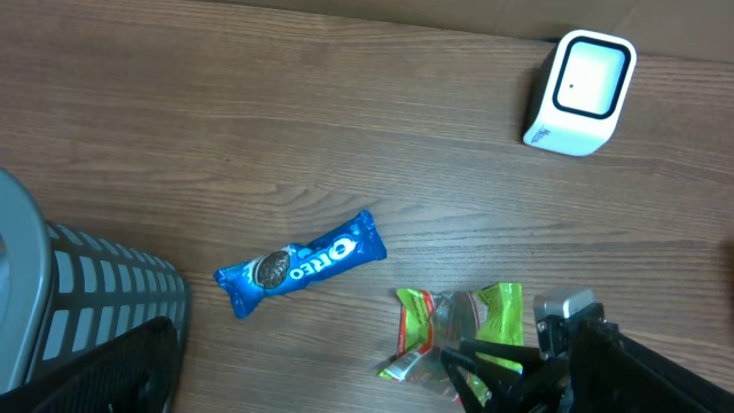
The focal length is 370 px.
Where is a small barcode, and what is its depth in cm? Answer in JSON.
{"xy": [398, 368], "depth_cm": 39.5}
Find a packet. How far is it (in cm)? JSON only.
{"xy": [444, 317], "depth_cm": 41.3}
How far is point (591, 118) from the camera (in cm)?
42.3
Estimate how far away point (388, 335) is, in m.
0.440
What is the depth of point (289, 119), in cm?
49.0
